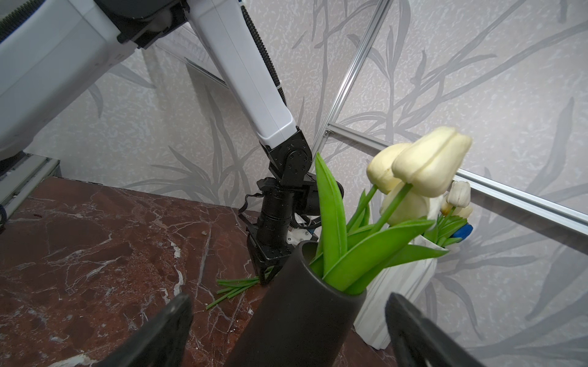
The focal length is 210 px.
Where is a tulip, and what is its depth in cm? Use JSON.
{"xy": [378, 171], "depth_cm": 17.7}
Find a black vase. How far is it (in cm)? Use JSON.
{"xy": [301, 323], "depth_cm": 16.6}
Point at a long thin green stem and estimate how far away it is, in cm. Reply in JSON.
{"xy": [397, 200], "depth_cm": 15.3}
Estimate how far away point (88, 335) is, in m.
0.244
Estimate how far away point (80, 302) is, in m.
0.269
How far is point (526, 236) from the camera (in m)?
0.415
